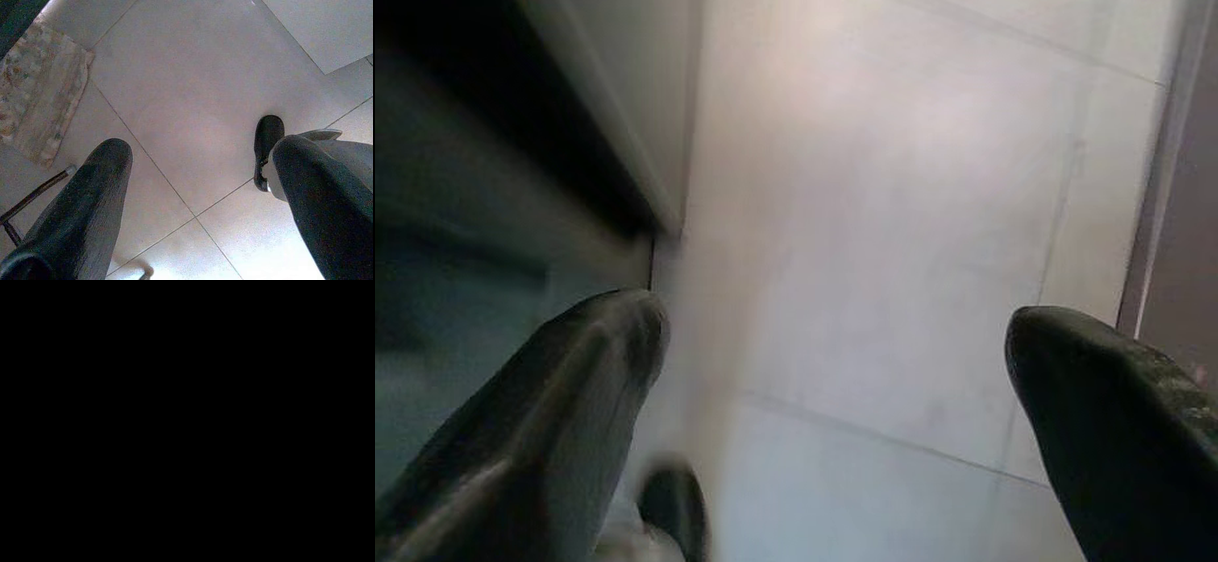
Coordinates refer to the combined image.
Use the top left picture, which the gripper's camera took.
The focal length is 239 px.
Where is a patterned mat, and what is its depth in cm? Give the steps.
Pixel: (41, 93)
Opposite edges: (13, 145), (59, 32)
Size in the image = sqrt((59 - 13)**2 + (145 - 32)**2) = 122 px
Actual size ~ 34.3 cm
Depth = focal length * actual size / size in the image = 239 * 34.3 / 122 = 67.2 cm
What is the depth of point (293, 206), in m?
0.09
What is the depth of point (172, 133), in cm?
62.1
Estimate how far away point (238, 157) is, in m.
0.60
